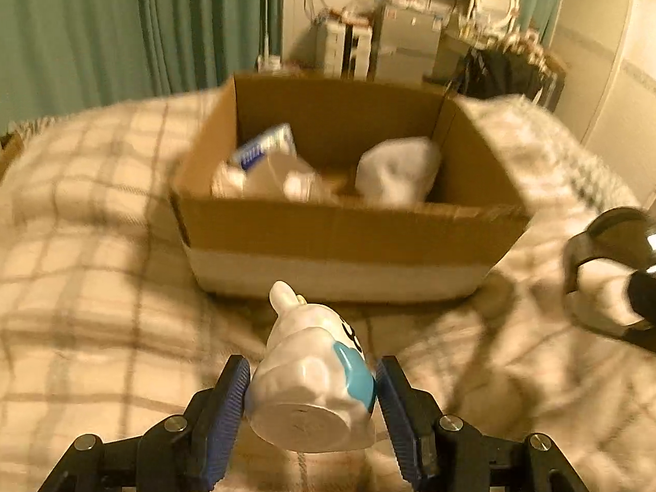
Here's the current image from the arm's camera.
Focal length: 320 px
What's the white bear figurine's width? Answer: 40 mm.
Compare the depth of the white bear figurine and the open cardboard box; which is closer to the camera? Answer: The white bear figurine.
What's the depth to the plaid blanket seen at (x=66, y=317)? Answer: 149 mm.
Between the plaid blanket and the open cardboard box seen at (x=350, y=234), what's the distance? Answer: 179 mm.
